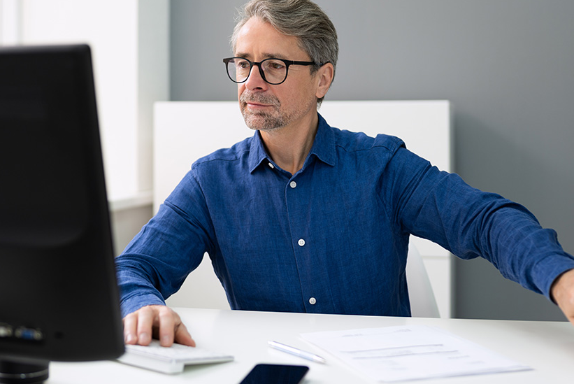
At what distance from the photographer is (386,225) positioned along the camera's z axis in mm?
1666

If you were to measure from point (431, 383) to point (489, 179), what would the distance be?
1975mm

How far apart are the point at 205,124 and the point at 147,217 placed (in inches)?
21.3

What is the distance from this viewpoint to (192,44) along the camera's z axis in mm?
3090

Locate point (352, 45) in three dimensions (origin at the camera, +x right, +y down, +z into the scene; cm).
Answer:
(30, -66, 288)

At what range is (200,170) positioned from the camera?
1.69 meters

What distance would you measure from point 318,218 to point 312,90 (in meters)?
0.41

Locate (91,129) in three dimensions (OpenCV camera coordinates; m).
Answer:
(-0.21, -0.07, 0.69)

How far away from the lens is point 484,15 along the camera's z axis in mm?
2715

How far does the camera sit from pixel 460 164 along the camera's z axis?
2776 mm

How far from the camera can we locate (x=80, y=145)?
0.70 metres

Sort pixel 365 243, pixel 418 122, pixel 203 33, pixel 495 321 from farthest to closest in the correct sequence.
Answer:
1. pixel 203 33
2. pixel 418 122
3. pixel 365 243
4. pixel 495 321

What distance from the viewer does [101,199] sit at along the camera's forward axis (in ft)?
2.32

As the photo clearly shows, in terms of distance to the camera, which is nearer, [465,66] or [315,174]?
[315,174]

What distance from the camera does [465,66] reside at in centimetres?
275

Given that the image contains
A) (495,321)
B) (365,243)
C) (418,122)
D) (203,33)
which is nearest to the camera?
(495,321)

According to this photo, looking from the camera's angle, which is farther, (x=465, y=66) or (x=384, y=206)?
(x=465, y=66)

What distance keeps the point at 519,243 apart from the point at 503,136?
5.32 ft

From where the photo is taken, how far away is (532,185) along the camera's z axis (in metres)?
2.70

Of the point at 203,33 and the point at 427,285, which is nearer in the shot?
the point at 427,285

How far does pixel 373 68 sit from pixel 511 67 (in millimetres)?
596

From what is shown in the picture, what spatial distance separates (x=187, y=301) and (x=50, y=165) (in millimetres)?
2151

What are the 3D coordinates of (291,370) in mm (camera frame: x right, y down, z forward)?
(8, 266, 957)
